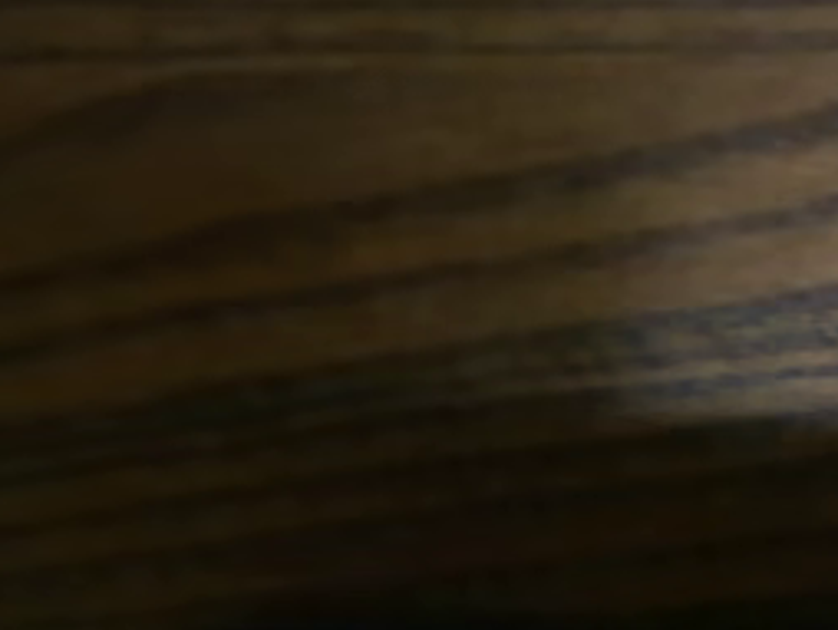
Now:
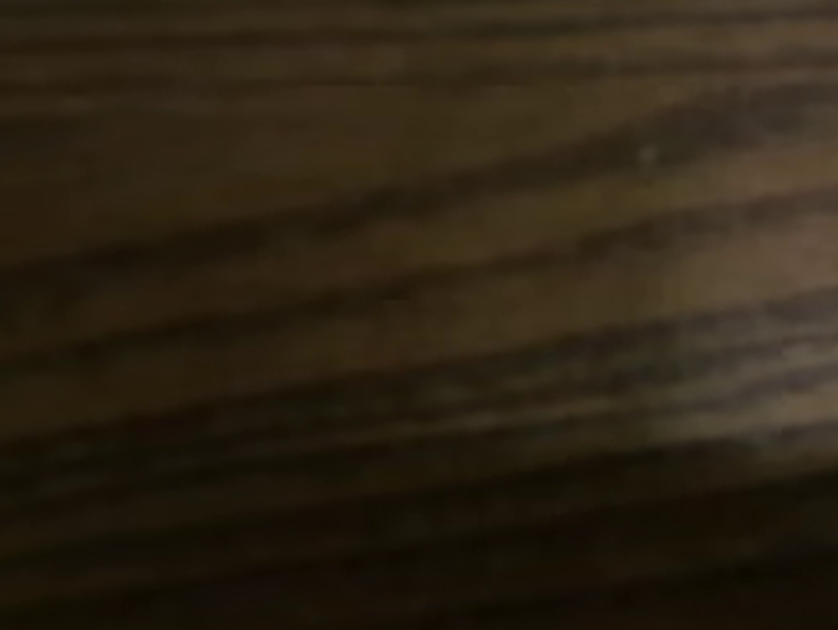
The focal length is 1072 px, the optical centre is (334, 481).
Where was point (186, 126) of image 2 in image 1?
[445, 84]
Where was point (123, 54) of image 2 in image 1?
[388, 14]
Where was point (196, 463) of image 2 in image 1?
[443, 401]
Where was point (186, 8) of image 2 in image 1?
out of view
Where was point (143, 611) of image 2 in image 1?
[387, 539]
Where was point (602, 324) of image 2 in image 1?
[830, 282]
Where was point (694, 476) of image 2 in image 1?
out of view
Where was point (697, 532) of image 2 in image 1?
out of view
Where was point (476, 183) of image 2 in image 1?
[718, 146]
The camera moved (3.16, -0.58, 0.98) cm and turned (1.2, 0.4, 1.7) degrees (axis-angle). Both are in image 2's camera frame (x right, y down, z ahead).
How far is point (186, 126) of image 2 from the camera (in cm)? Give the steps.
Same point in image 1: (445, 84)
Lens distortion: small
Corrected for the turn = (445, 84) rotated by (-1.2, -0.4, -1.7) degrees = (425, 107)
Shift in x = 425 - 186 = 239 px
Pixels from centre = 425 - 334 = 91 px
Depth = (focal length · move right - pixels from centre · move ahead) / shift = (1072 · 3.16 - 91 · 0.98) / 239 = (3387.52 - 89.18) / 239 = 3298.34 / 239 = 13.8 cm
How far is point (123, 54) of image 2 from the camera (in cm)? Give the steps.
Same point in image 1: (388, 14)
Lens distortion: small
Corrected for the turn = (388, 14) rotated by (-1.2, -0.4, -1.7) degrees = (367, 39)
Shift in x = 367 - 123 = 244 px
Pixels from centre = 367 - 334 = 33 px
Depth = (focal length · move right - pixels from centre · move ahead) / shift = (1072 · 3.16 - 33 · 0.98) / 244 = (3387.52 - 32.34) / 244 = 3355.18 / 244 = 13.8 cm
